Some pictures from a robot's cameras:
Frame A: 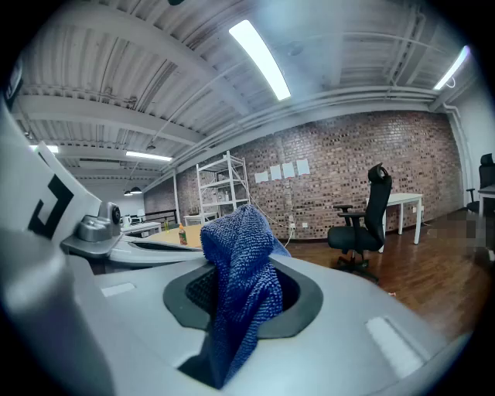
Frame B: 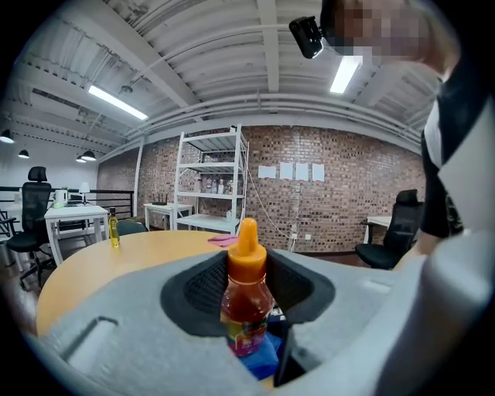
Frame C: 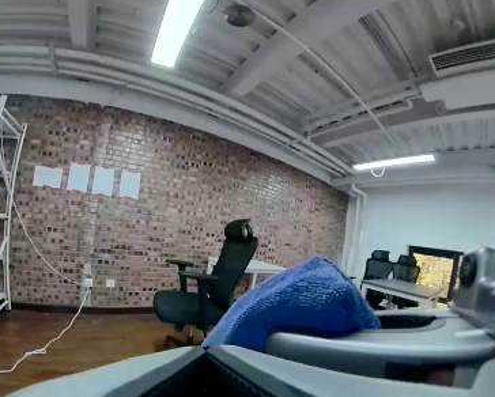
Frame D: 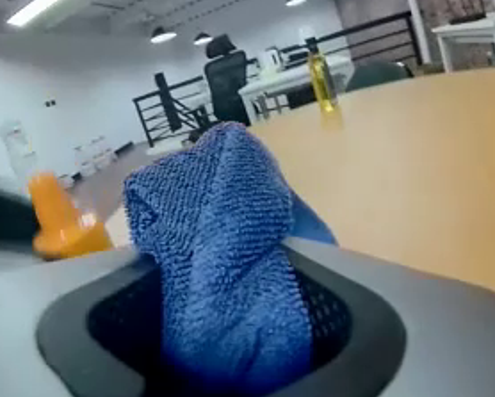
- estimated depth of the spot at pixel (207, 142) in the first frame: 2.79 metres.
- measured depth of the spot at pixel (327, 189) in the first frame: 1.90 metres.
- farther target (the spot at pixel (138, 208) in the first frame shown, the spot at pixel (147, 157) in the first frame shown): The spot at pixel (138, 208) in the first frame shown.
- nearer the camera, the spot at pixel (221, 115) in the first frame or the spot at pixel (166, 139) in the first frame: The spot at pixel (221, 115) in the first frame.
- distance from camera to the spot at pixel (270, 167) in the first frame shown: 2.42 metres.
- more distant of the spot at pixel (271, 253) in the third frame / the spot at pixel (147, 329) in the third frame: The spot at pixel (271, 253) in the third frame.
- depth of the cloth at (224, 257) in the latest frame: 0.08 metres.
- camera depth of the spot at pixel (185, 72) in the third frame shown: 2.37 metres.
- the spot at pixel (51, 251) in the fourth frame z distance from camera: 0.10 metres.
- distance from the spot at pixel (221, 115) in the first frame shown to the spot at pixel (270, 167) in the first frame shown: 1.64 metres.
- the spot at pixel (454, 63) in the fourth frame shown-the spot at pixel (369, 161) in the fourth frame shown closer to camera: The spot at pixel (369, 161) in the fourth frame shown.
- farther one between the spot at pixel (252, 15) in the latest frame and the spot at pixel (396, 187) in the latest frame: The spot at pixel (252, 15) in the latest frame.
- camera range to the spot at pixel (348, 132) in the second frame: 1.68 metres.
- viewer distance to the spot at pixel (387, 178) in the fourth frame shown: 0.35 metres.
